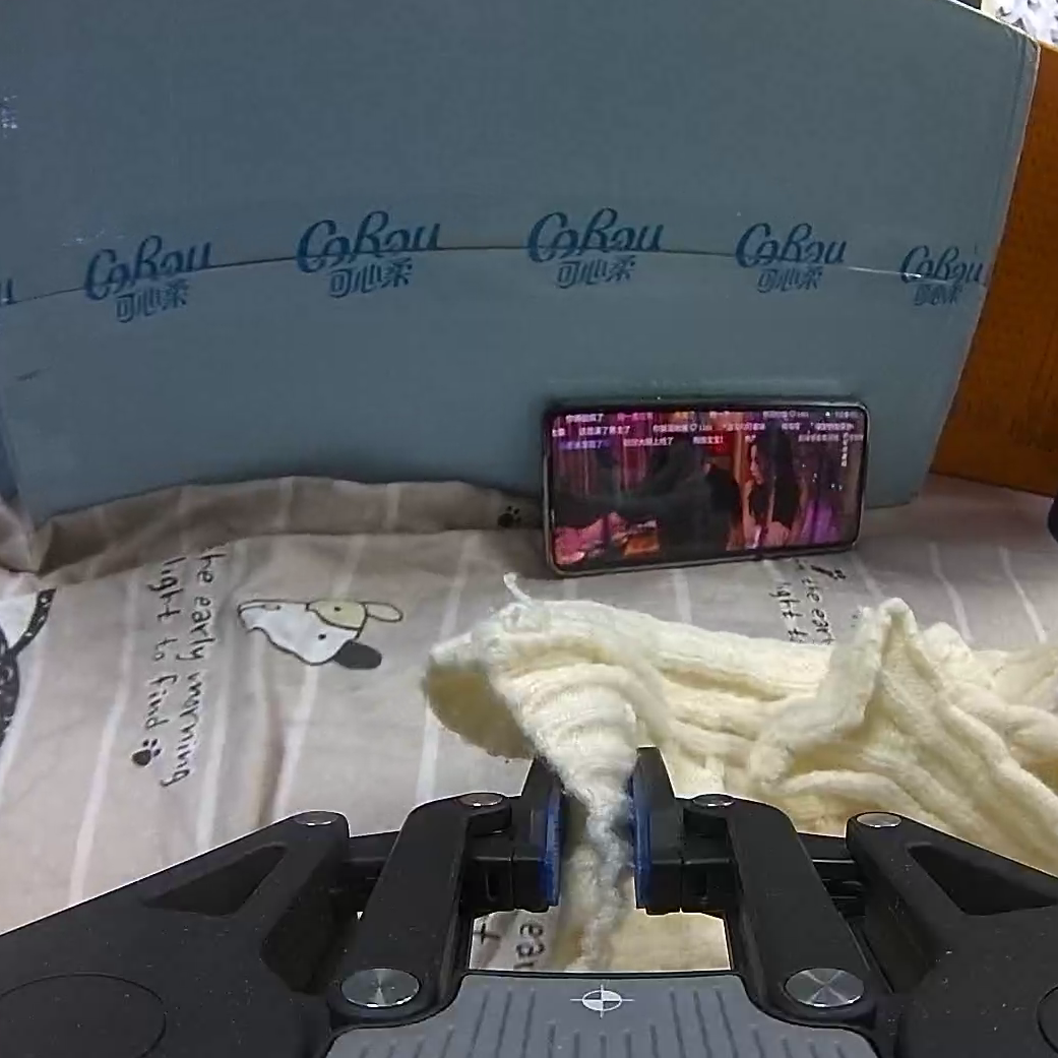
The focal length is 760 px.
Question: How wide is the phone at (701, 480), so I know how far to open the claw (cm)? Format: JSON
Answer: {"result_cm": 7.2}

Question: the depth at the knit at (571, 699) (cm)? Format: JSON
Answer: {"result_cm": 14.1}

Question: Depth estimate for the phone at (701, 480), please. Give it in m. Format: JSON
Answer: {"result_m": 0.332}

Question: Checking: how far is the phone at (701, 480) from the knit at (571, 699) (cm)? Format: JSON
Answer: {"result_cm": 20.7}

